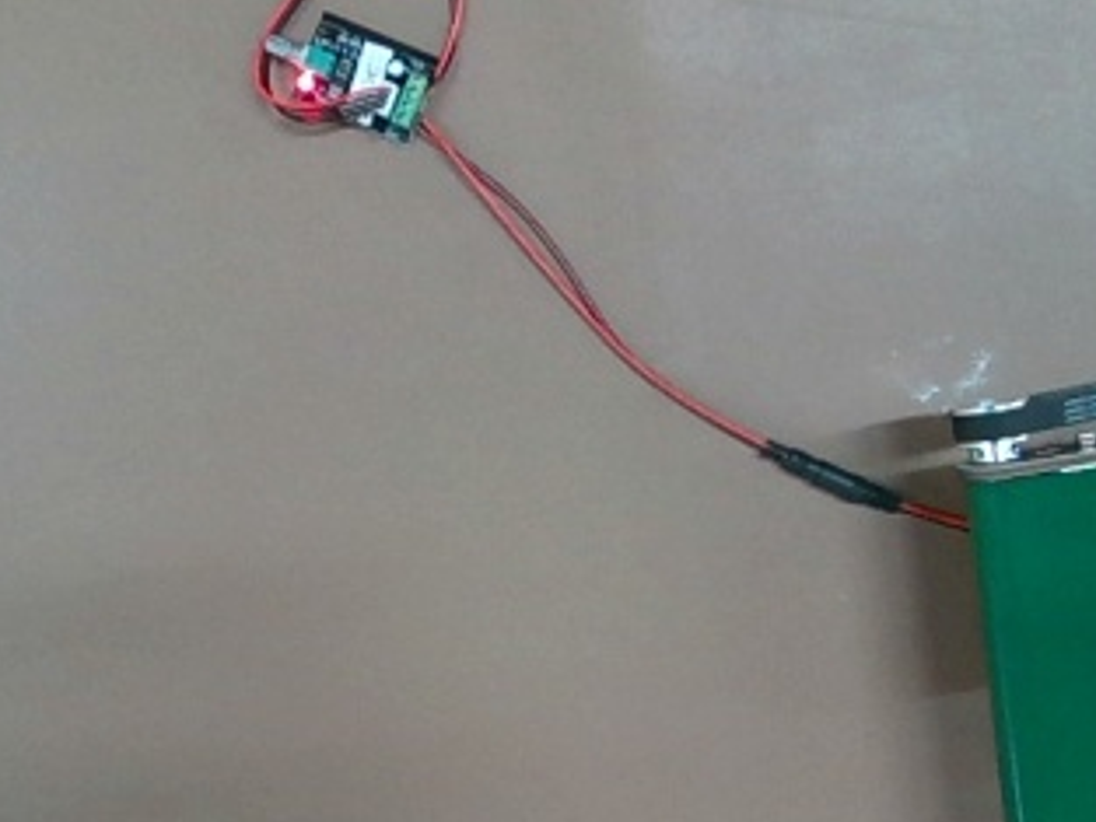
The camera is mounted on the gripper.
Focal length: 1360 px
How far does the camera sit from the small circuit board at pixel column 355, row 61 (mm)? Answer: Roughly 526 mm.
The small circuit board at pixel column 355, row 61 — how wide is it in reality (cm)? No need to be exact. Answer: Roughly 5 cm.
